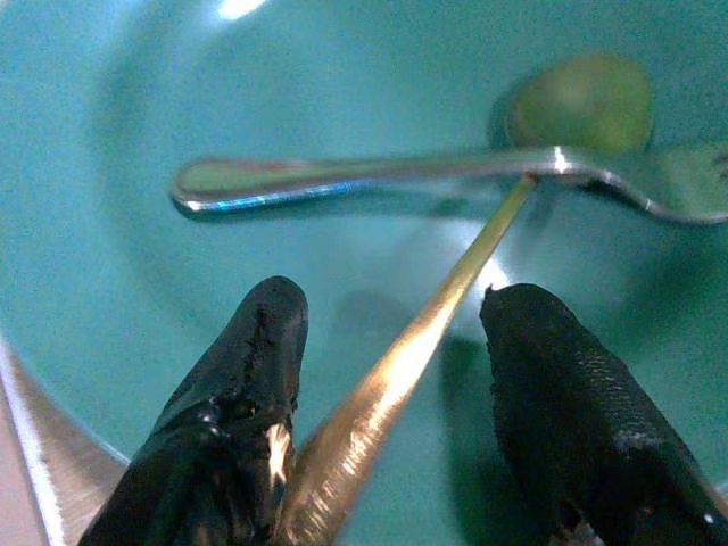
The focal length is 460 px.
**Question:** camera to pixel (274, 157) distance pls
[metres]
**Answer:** That's 0.13 metres.

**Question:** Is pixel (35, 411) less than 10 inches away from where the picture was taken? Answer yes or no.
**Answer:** yes

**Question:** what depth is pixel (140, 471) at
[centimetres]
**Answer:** Maybe 6 centimetres.

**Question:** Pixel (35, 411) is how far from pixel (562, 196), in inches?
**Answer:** Roughly 6 inches.

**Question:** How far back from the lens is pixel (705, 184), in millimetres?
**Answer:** Roughly 109 millimetres from the viewpoint.

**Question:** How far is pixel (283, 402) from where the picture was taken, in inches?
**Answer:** Maybe 3 inches.

